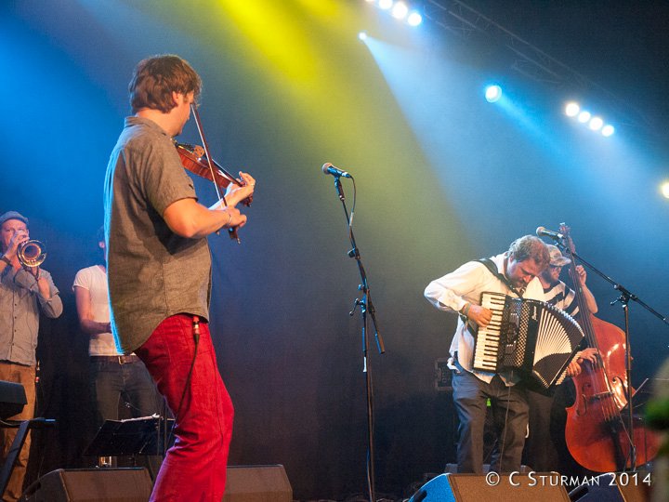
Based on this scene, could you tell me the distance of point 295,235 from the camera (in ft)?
20.4

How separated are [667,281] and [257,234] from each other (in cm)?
547

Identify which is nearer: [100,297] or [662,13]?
[100,297]

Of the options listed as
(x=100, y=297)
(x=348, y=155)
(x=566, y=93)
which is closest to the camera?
(x=100, y=297)

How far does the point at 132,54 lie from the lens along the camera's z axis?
566 centimetres

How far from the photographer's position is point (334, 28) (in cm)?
675

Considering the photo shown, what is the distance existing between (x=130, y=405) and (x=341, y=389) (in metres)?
2.07

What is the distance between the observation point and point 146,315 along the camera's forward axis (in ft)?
8.00

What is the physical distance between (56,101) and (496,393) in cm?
423

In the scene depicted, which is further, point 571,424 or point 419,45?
point 419,45

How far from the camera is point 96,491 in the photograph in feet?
10.2

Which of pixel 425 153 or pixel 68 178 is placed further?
pixel 425 153

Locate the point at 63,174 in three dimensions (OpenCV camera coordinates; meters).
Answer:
(-2.19, -0.62, 5.30)

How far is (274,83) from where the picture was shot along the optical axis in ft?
20.6

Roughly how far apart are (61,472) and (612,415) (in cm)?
429

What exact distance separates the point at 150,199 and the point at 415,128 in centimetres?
518

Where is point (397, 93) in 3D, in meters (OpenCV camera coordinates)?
(0.69, -1.72, 7.16)

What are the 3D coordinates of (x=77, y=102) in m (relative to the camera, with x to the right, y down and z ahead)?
(-2.13, -1.23, 5.42)

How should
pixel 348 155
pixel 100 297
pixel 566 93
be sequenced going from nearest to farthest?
pixel 100 297 → pixel 348 155 → pixel 566 93

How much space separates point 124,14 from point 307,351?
3415 millimetres

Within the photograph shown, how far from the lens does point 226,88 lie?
600 cm

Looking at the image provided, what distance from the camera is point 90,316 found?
4.89 meters

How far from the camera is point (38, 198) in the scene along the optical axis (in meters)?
5.21
